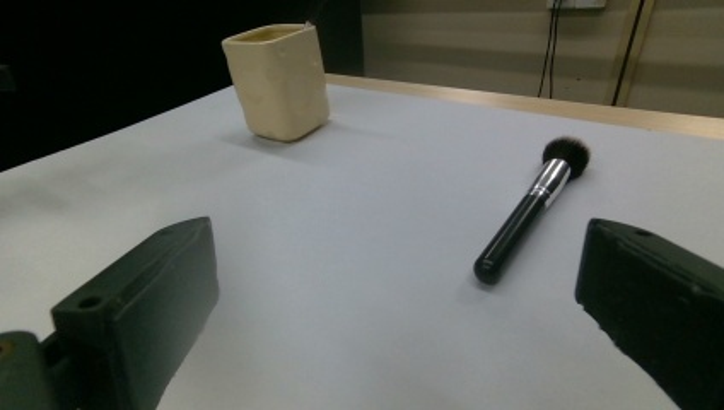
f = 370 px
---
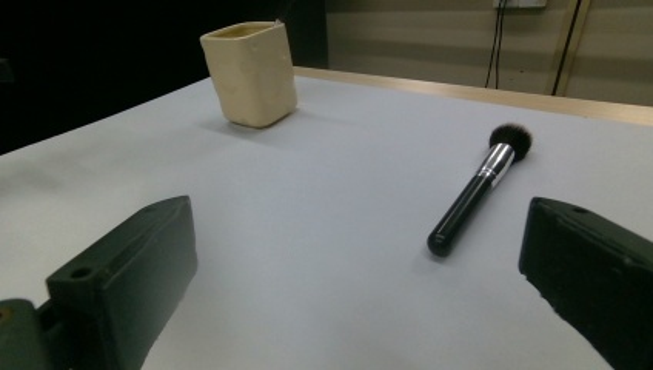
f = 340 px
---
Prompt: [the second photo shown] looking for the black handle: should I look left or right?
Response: right

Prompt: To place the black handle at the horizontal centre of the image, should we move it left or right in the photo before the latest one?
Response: left

